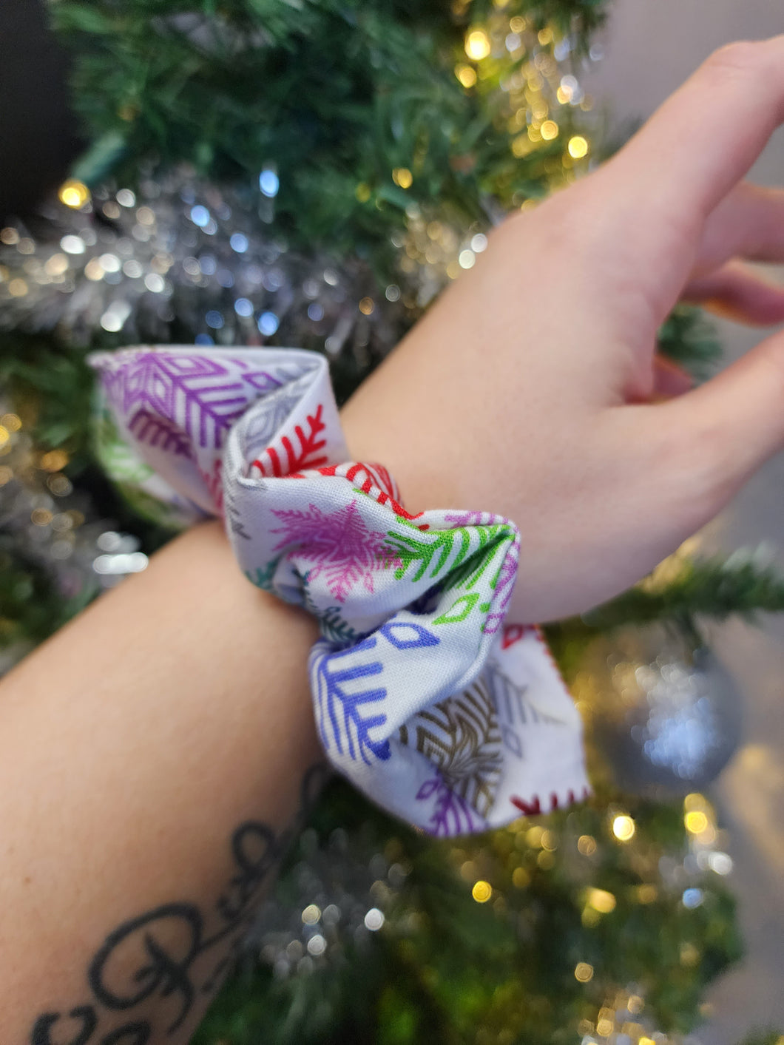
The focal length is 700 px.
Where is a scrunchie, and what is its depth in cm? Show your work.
Position in the image: (362, 584)
Edge pixels: (153, 350), (554, 806)
Size in the image = sqrt((554 - 153)**2 + (806 - 350)**2) = 607 px
Real size ~ 11.3 cm
Distance from the camera = focal length * real size / size in the image = 700 * 11.3 / 607 = 13.0 cm
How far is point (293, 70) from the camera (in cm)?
16.6
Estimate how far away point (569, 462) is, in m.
0.159
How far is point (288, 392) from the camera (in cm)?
13.4
